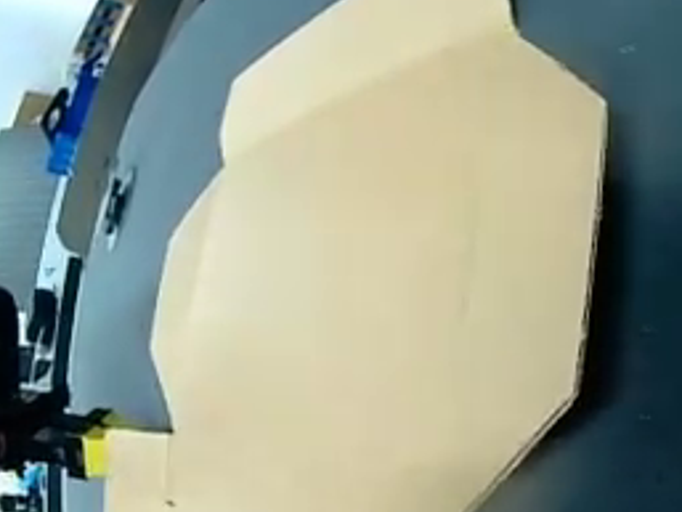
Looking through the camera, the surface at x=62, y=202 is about 163 cm away.
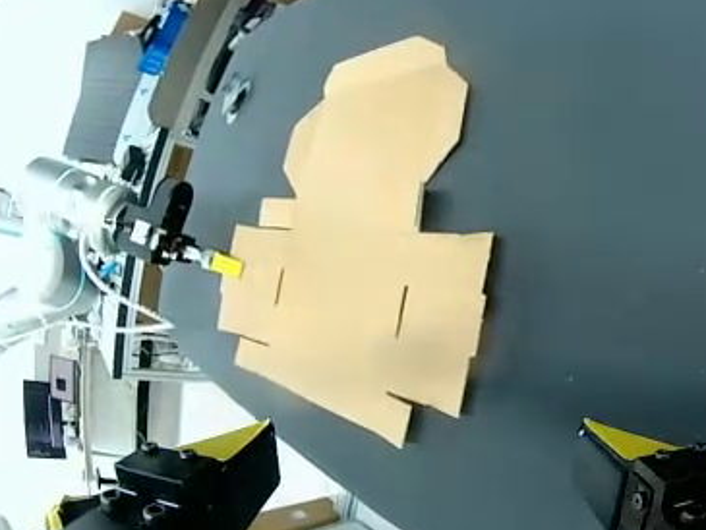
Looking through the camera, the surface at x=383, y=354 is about 35 cm away.
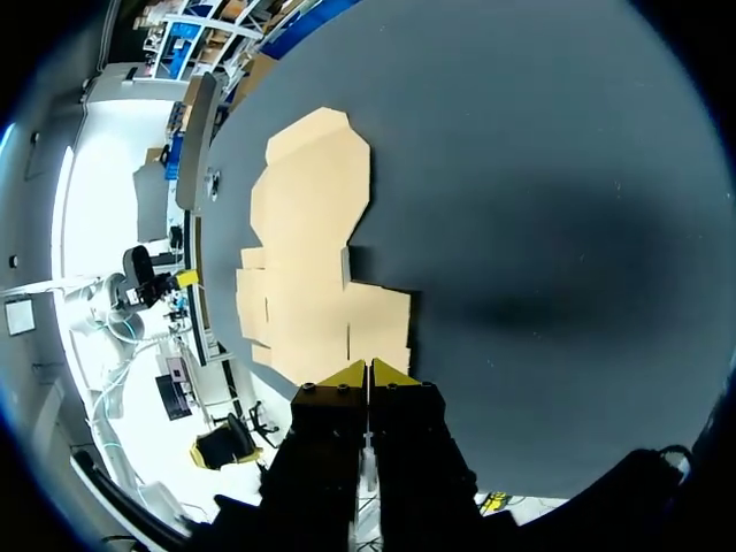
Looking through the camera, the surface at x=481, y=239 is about 17 cm away.
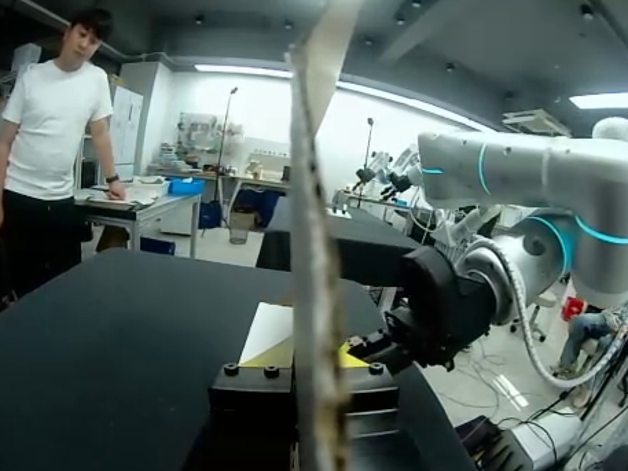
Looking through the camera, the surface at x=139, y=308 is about 42 cm away.
